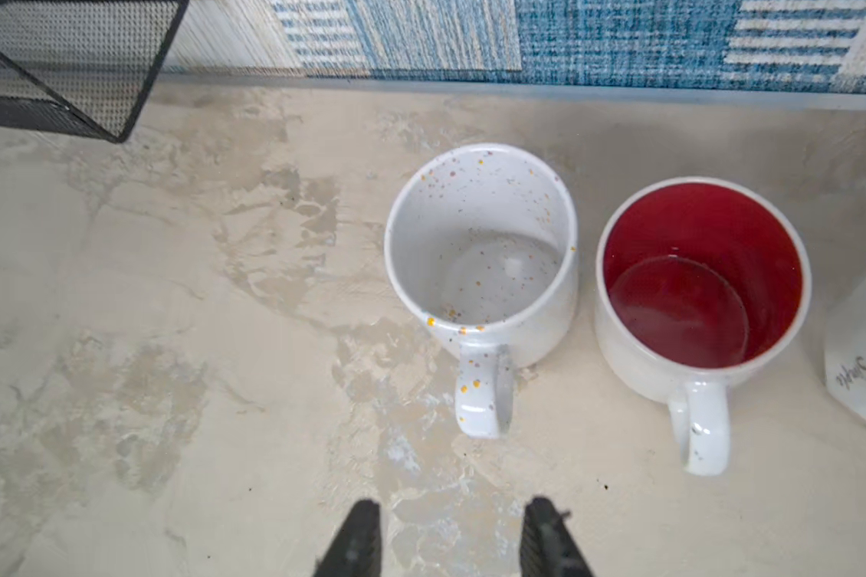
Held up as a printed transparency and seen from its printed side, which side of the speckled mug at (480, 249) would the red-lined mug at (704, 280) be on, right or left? right
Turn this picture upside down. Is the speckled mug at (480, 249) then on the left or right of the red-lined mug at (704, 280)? right
